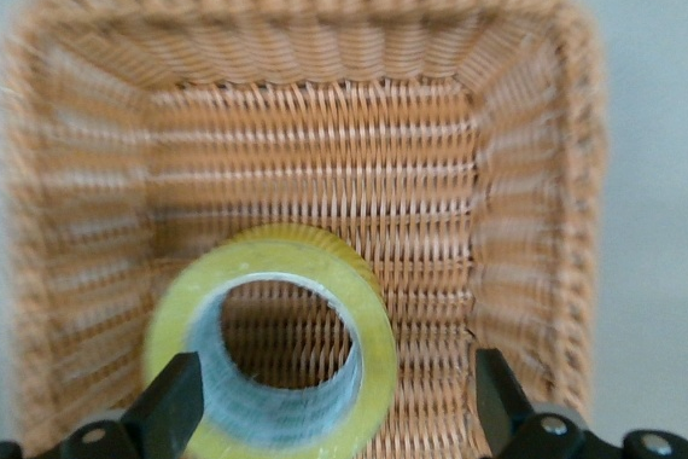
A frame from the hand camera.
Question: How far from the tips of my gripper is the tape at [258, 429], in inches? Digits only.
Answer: 3.0

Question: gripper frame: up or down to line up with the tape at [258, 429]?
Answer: down

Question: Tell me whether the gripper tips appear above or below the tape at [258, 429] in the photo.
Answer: above

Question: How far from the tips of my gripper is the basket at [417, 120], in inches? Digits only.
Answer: 5.0

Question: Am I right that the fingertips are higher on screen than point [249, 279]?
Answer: no

